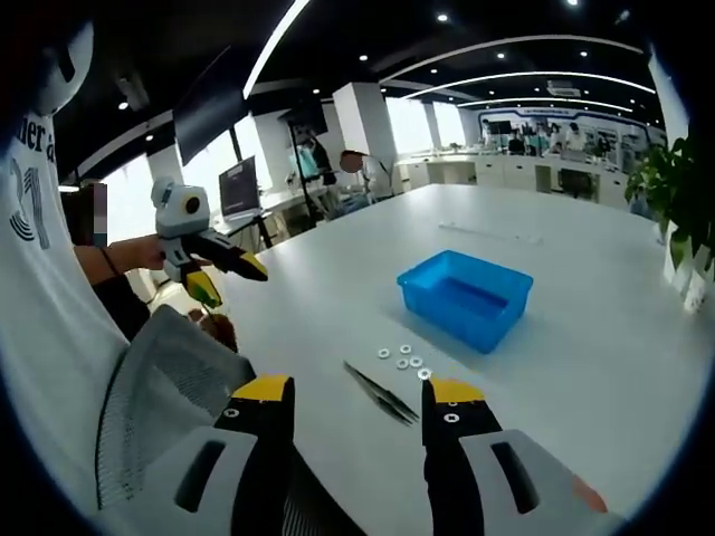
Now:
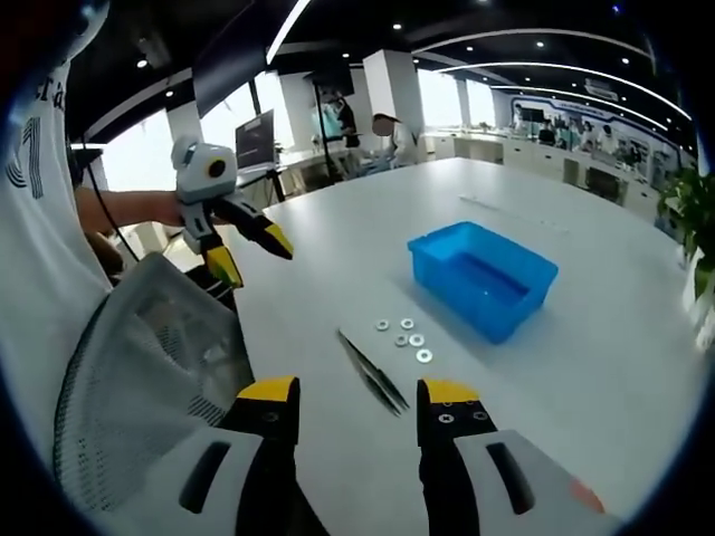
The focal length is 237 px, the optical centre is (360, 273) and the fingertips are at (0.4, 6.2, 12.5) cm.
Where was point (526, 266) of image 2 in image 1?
[504, 281]
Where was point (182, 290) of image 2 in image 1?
[194, 341]
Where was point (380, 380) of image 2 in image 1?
[390, 399]
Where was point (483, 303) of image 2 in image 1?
[469, 320]
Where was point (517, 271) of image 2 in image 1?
[496, 287]
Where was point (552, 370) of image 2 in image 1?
[541, 367]
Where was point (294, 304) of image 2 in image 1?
[299, 344]
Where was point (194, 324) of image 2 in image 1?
[211, 372]
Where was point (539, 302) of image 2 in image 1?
[519, 311]
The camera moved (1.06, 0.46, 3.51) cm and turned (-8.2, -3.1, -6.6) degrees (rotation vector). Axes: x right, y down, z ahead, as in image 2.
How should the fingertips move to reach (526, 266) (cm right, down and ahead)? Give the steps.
In image 1: (504, 281)
Lens distortion: too large to triangulate
Estimated depth ≈ 24.9 cm
Right of the camera ≈ 21.4 cm
Down from the camera ≈ -0.9 cm
From the fingertips = (right, down, depth) - fingertips = (21.4, -0.9, 24.9) - (0.4, 6.2, 12.5) = (21.0, -7.1, 12.4) cm
Is that point where the fingertips would close? no
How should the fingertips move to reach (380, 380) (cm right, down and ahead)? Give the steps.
In image 1: (390, 399)
Lens distortion: too large to triangulate
Estimated depth ≈ 20.2 cm
Right of the camera ≈ 1.9 cm
Down from the camera ≈ 9.9 cm
From the fingertips = (right, down, depth) - fingertips = (1.9, 9.9, 20.2) - (0.4, 6.2, 12.5) = (1.5, 3.7, 7.7) cm
Is that point where the fingertips would close? no
